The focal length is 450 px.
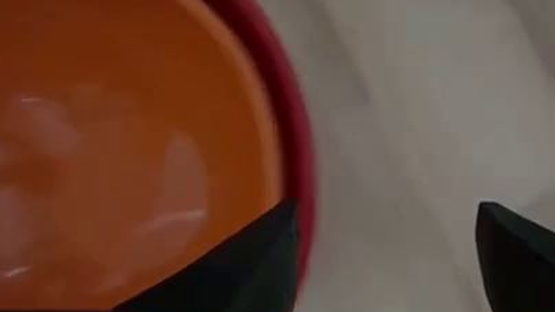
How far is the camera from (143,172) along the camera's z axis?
0.254 m

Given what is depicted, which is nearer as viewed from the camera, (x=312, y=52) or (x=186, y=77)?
(x=186, y=77)

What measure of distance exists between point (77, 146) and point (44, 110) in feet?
0.082

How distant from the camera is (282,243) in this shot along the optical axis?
0.084 m

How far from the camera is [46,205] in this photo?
0.259 m

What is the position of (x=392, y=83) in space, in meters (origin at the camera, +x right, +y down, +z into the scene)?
(0.076, -0.048, 0.288)

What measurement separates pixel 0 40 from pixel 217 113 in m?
0.117

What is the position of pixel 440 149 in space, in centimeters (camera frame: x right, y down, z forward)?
(10.6, -0.4, 27.9)

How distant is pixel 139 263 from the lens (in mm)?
247

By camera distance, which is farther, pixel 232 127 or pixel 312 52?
pixel 312 52

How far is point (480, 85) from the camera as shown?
0.277m

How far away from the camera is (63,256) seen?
255 mm

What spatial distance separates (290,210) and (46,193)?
0.204 m

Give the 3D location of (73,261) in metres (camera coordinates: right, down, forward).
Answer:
(-0.105, 0.055, 0.254)

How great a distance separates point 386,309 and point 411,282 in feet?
0.076

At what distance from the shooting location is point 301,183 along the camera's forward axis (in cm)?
18.8

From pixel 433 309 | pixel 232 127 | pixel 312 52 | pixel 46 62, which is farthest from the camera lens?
pixel 312 52

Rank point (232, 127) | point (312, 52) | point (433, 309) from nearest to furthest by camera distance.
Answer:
point (232, 127), point (433, 309), point (312, 52)

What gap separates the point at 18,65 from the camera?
9.90 inches

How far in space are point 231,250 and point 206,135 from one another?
0.162 metres

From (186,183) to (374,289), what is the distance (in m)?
0.133

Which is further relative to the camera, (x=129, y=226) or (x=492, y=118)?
(x=492, y=118)

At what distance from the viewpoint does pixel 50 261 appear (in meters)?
0.256
